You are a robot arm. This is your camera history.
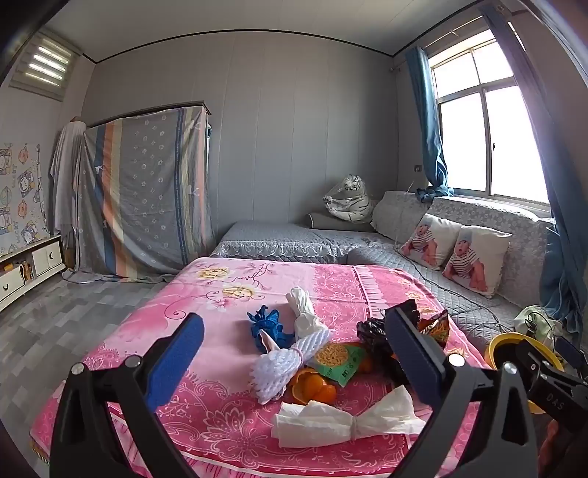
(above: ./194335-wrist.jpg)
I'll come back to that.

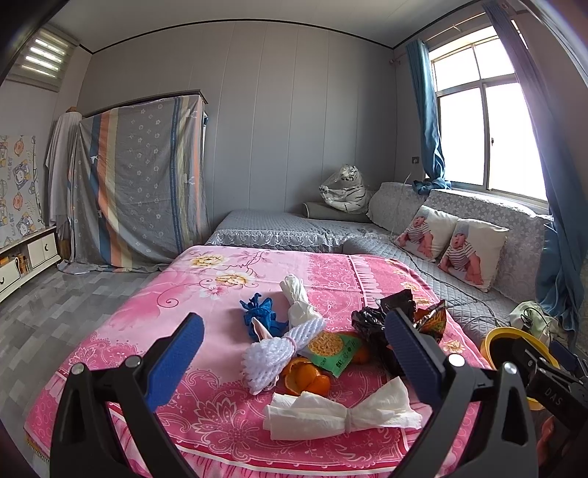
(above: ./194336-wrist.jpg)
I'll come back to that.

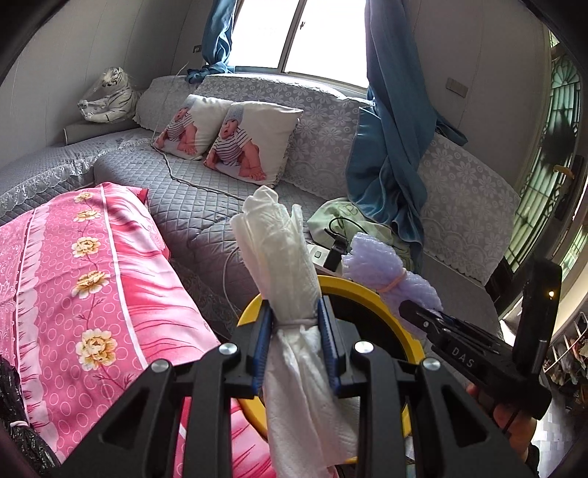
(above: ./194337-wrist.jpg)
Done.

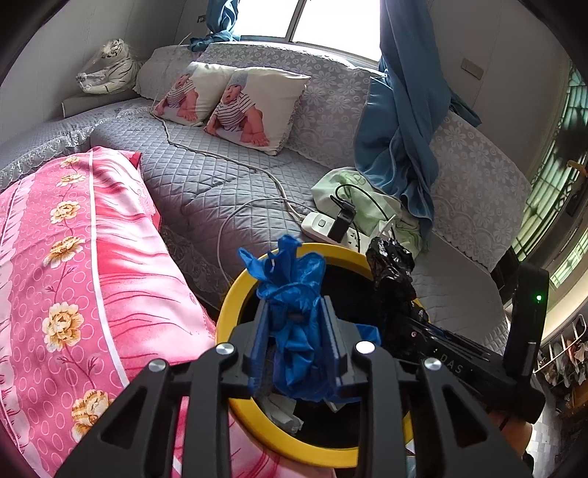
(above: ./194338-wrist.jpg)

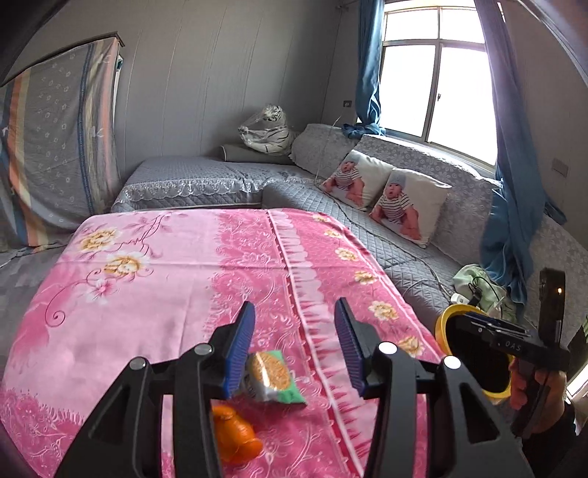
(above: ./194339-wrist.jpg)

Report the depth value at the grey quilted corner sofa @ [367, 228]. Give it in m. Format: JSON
{"answer_m": 1.039}

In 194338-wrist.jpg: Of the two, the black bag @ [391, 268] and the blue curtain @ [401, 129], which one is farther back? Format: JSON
{"answer": "blue curtain"}

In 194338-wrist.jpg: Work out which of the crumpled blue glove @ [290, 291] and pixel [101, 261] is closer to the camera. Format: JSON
{"answer": "crumpled blue glove @ [290, 291]"}

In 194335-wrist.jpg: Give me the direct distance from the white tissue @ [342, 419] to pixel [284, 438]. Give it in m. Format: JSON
{"answer_m": 0.062}

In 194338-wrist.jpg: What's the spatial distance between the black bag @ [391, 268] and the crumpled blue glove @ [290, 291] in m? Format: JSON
{"answer_m": 0.116}

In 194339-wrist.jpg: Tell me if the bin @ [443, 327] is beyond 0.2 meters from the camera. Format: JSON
{"answer": true}

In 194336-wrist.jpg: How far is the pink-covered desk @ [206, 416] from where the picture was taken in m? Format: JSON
{"answer_m": 0.188}

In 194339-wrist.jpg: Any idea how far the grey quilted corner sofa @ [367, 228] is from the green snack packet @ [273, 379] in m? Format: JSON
{"answer_m": 0.952}

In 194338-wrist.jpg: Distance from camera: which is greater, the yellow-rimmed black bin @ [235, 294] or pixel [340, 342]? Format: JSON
{"answer": "yellow-rimmed black bin @ [235, 294]"}

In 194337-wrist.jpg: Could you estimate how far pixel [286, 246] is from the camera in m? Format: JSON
{"answer_m": 0.121}

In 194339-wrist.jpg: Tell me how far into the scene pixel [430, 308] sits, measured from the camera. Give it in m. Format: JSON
{"answer_m": 0.577}

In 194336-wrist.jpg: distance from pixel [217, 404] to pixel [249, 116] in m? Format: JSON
{"answer_m": 2.539}

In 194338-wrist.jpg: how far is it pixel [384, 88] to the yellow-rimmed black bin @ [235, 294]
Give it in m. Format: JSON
{"answer_m": 0.846}

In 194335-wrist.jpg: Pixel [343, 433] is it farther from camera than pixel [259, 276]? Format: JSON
{"answer": false}

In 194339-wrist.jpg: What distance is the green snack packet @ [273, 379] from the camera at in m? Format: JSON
{"answer_m": 0.192}

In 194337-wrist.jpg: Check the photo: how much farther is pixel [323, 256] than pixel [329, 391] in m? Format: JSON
{"answer_m": 0.455}

